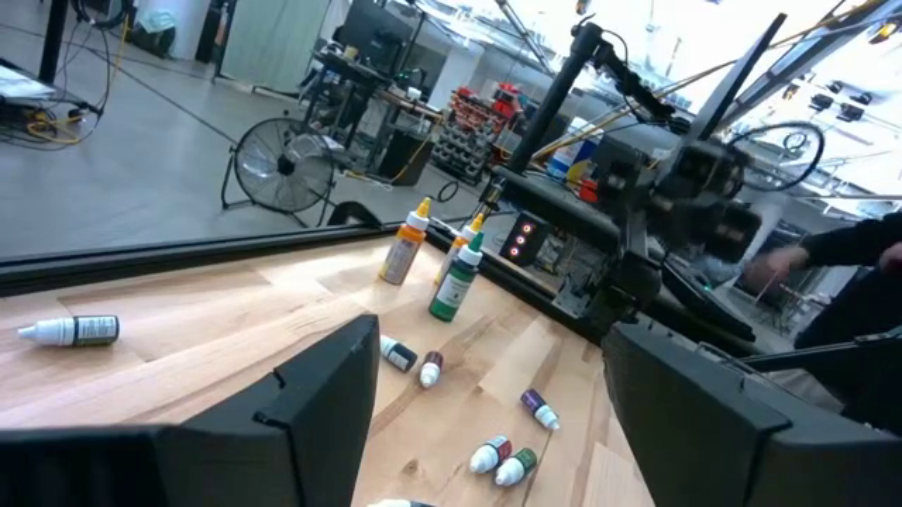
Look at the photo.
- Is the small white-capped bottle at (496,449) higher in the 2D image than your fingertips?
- no
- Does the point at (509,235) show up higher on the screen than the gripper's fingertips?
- yes
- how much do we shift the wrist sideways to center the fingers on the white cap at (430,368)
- 3.5 cm to the left
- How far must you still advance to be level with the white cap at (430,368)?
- 27.9 cm
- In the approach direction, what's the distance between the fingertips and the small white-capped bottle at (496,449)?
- 19.6 cm
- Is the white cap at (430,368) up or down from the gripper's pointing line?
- down
